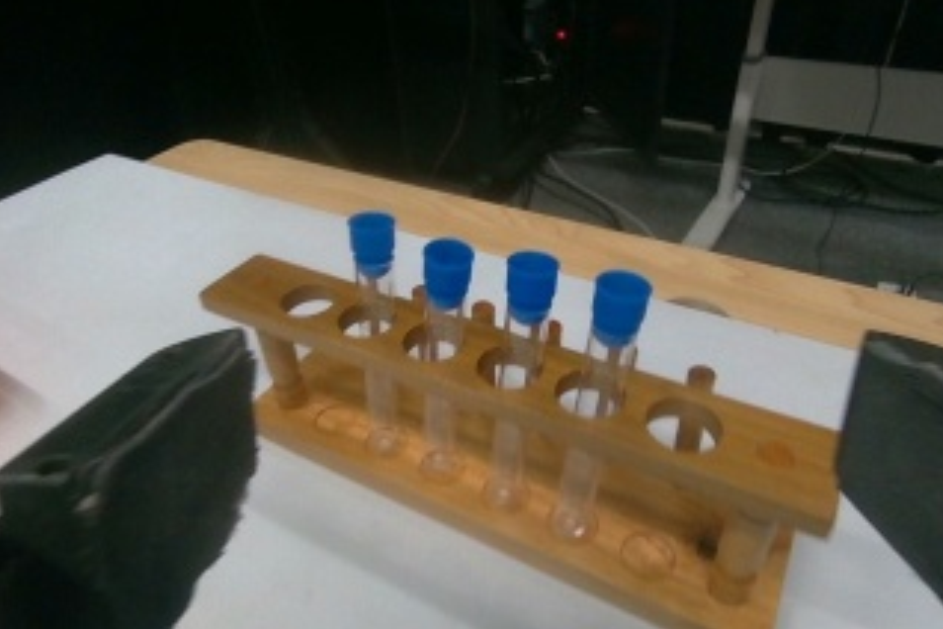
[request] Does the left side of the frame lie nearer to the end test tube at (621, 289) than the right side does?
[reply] No.
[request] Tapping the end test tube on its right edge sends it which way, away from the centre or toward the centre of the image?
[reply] Toward the centre.
